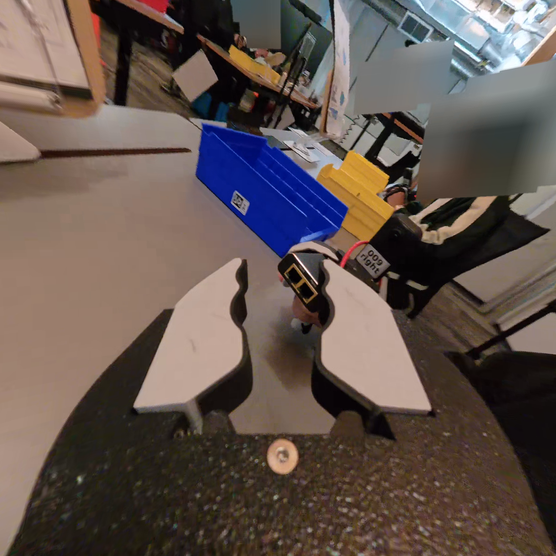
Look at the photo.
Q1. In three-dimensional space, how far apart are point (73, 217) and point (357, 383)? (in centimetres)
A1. 39.1

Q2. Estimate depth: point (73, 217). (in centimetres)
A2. 32.3

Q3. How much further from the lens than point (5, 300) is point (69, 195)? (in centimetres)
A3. 11.7

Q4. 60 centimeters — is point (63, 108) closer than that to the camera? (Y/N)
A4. Y.

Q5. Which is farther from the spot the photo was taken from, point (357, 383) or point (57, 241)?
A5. point (57, 241)

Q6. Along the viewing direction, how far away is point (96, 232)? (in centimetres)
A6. 32.4

